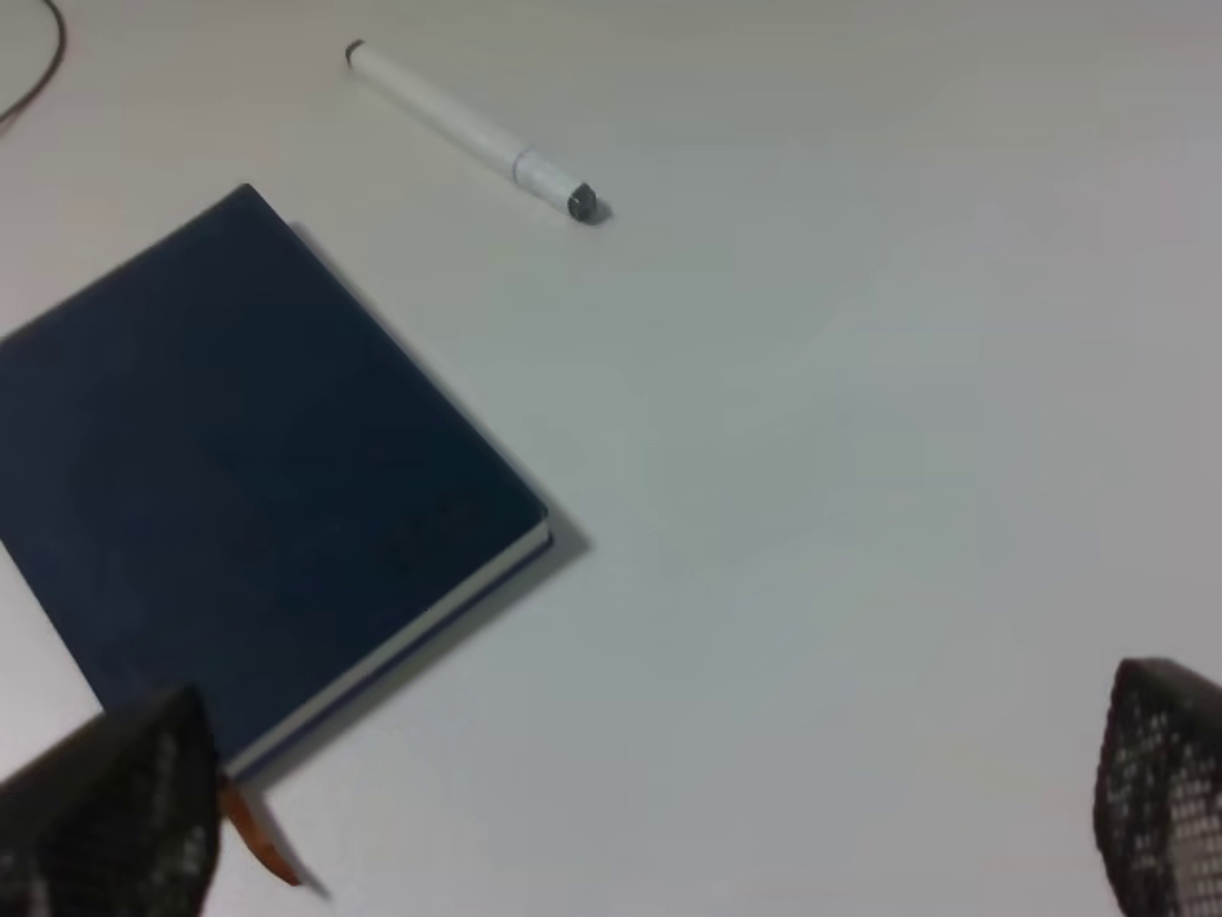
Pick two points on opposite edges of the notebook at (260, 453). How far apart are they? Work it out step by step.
Actual size ≈ 16.0 cm
Endpoints: (49, 619), (398, 346)
Apparent size = sqrt((398 - 49)^2 + (619 - 346)^2) = 443 px
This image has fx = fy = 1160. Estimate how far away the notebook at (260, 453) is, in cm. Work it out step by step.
Distance = focal length * actual size / apparent size = 1160 * 16.0 / 443 = 41.9 cm
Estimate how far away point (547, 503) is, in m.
0.448
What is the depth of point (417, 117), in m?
0.562
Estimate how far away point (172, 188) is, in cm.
54.4
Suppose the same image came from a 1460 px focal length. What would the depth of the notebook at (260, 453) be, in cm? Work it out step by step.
Distance = focal length * actual size / apparent size = 1460 * 16.0 / 443 = 52.7 cm
